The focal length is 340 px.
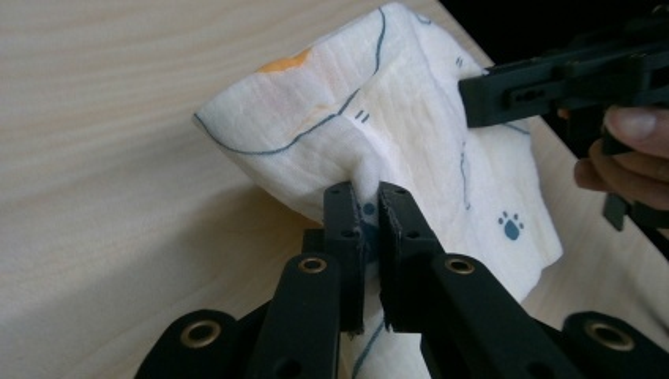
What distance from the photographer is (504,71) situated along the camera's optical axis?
14.6 centimetres

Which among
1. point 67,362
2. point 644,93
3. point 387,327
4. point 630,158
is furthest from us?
point 630,158

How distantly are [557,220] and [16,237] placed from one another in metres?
0.321

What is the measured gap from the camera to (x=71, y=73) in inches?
5.86

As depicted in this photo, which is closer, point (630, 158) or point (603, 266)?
point (630, 158)

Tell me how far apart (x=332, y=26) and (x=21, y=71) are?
186 millimetres

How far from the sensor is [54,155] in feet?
0.427

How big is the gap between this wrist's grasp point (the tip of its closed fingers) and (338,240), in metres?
0.038

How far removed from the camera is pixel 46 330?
0.106 meters

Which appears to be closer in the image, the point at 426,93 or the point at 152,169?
the point at 426,93

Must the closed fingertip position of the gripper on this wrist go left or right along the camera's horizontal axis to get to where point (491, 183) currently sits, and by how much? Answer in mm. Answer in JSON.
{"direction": "right", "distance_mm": 56}

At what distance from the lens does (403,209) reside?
0.086 meters

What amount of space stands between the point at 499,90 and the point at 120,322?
0.556 ft

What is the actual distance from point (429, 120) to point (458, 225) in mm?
37

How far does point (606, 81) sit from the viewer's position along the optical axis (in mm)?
135

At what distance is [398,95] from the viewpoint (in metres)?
0.112

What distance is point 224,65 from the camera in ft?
0.622

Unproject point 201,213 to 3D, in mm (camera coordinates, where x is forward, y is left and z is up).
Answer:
(145, 56, -11)

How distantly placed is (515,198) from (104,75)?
0.637 ft

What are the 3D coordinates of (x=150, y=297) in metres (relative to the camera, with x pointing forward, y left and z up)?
(0.122, 0.066, -0.039)

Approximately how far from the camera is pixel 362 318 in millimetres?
78

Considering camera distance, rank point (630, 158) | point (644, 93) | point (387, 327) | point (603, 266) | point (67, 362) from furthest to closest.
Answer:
point (603, 266) > point (630, 158) > point (644, 93) > point (67, 362) > point (387, 327)

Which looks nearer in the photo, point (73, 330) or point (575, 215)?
point (73, 330)

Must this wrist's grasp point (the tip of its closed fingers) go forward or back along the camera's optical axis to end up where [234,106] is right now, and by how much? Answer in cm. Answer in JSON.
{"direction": "back", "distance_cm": 2.2}

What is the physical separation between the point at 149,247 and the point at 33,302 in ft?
0.118

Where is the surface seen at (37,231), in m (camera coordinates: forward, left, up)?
(0.117, 0.102, -0.015)

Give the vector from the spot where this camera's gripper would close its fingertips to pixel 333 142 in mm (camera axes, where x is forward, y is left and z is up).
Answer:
(-17, 10, 19)
